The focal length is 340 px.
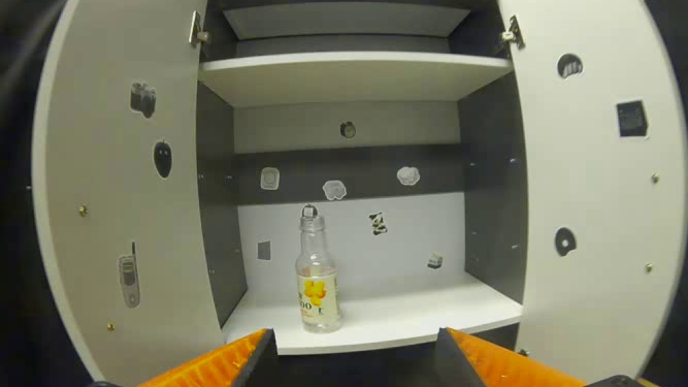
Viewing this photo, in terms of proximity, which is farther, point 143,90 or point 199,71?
point 199,71

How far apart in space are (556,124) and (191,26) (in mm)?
480

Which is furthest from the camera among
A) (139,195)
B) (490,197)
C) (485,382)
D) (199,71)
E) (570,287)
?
(490,197)

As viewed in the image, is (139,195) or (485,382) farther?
(139,195)

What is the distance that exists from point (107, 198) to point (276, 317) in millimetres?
401

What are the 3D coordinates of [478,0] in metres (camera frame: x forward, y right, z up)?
(0.436, 0.225, 0.372)

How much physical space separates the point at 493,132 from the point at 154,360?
590 millimetres

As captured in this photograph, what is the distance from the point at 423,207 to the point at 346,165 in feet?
0.618

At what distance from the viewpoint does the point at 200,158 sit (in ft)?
1.454

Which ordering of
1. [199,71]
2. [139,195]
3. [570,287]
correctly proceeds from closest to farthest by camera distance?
[139,195], [570,287], [199,71]

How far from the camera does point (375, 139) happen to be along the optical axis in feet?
2.166

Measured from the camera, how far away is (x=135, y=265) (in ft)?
0.724

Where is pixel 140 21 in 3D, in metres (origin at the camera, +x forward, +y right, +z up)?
(0.214, -0.183, 0.173)

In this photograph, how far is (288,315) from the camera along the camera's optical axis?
0.526 metres

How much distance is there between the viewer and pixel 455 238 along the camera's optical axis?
0.676 metres

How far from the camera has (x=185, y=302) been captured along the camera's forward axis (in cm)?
30.2

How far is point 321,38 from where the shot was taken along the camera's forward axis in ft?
2.096

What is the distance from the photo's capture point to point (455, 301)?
51.7cm

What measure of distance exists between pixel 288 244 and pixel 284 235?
21 millimetres

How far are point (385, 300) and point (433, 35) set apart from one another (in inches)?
25.16

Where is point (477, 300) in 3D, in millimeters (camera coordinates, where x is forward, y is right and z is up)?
(509, 228, -211)

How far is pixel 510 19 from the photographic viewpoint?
37.9cm

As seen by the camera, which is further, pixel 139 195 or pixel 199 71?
pixel 199 71
